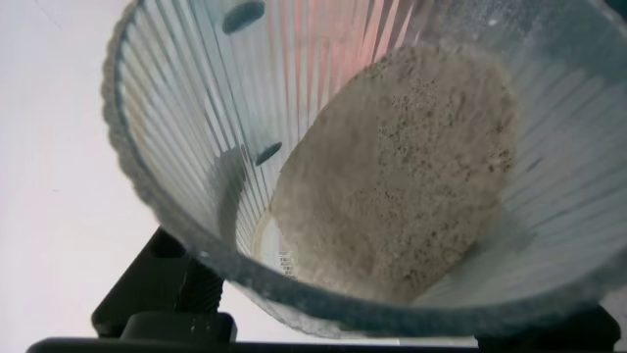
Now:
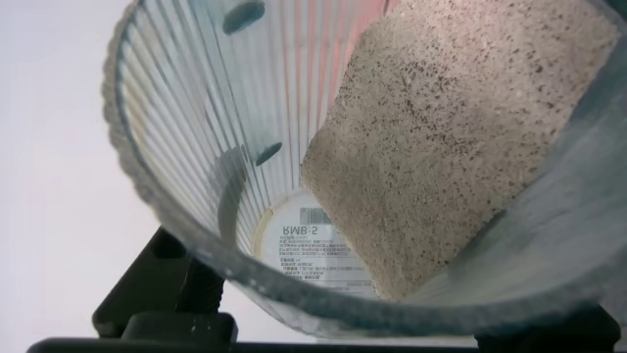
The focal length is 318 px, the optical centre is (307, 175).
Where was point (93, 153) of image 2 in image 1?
[107, 215]
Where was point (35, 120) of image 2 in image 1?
[49, 198]
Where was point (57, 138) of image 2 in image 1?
[72, 210]
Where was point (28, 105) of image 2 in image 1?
[39, 186]
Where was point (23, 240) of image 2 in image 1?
[71, 315]
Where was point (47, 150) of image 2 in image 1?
[67, 224]
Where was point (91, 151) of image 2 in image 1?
[105, 213]
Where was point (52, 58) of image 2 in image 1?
[46, 135]
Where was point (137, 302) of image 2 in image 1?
on the gripper
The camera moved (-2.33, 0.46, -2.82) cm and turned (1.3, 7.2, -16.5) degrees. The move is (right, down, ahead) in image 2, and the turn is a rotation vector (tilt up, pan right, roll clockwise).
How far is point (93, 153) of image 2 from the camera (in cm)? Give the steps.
In image 1: (107, 215)
Lens distortion: small
Corrected for the turn = (107, 215) rotated by (-1.3, -7.2, 16.5) degrees = (42, 156)
Shift in x = 42 − 93 = -51 px
Pixels from centre = 42 − 307 = -265 px
Depth = (focal length × move right − pixels from centre × move ahead) / shift = (318 × (-2.33) − (-265) × (-2.82)) / (-51) = (-740.94 − 747.3) / (-51) = -1488.24 / (-51) = 29.2 cm
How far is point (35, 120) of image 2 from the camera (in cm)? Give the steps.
In image 1: (49, 198)
Lens distortion: small
Corrected for the turn = (49, 198) rotated by (-1.3, -7.2, 16.5) degrees = (-21, 119)
Shift in x = -21 − 35 = -56 px
Pixels from centre = -21 − 307 = -328 px
Depth = (focal length × move right − pixels from centre × move ahead) / shift = (318 × (-2.33) − (-328) × (-2.82)) / (-56) = (-740.94 − 924.96) / (-56) = -1665.9 / (-56) = 29.7 cm
